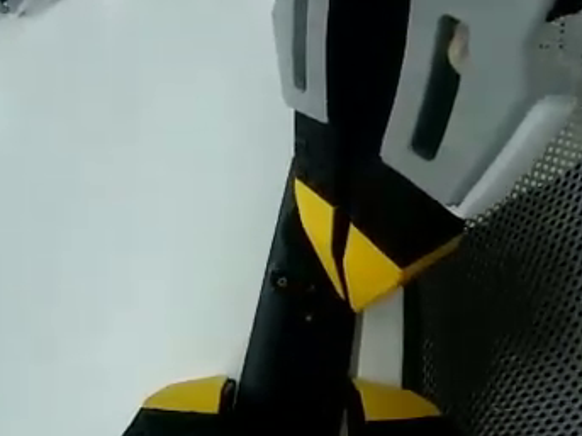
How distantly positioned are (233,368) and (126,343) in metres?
0.048

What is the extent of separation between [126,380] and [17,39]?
439 mm

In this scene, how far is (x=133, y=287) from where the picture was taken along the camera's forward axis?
15.0 centimetres

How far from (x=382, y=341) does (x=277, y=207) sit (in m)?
0.079

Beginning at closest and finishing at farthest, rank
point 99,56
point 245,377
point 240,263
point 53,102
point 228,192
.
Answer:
point 245,377
point 240,263
point 228,192
point 53,102
point 99,56

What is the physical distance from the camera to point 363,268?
0.336 ft

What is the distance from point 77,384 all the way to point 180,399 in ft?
0.240

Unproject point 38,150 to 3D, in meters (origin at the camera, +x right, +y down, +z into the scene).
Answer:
(-0.175, -0.045, 0.200)

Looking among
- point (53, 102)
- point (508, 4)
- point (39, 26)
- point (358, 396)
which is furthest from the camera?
point (39, 26)

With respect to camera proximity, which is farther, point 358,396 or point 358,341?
point 358,341

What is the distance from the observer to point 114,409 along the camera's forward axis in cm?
12.0

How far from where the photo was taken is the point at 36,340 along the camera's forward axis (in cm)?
13.3

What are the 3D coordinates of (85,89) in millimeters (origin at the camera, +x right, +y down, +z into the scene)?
(-160, -98, 233)

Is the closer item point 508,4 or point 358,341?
point 508,4

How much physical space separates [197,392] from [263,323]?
0.127ft

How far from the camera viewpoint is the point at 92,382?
12.5cm

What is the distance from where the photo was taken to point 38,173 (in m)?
0.188

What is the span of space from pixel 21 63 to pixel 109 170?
0.239m

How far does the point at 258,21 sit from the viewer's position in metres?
0.275

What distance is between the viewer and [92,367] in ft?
0.424

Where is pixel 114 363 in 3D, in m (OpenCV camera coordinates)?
(-0.075, 0.063, 0.131)

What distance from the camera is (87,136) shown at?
204 mm

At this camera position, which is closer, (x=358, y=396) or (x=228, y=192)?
(x=358, y=396)
